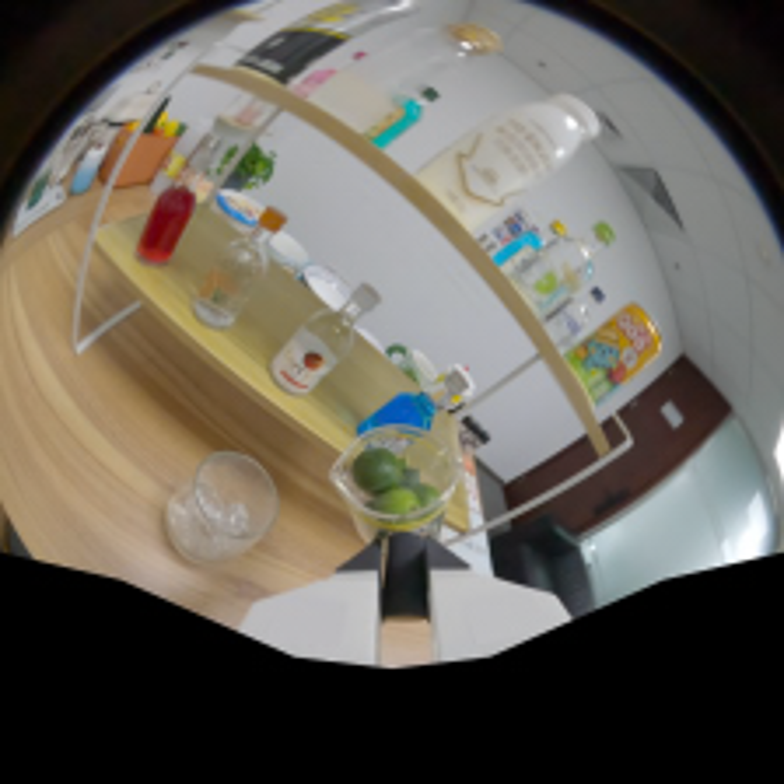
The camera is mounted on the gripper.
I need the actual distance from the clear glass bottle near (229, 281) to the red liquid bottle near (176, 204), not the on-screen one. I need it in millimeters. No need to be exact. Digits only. 85
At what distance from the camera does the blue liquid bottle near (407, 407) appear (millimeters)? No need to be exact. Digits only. 237
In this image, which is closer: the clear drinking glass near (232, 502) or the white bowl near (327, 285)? clear drinking glass
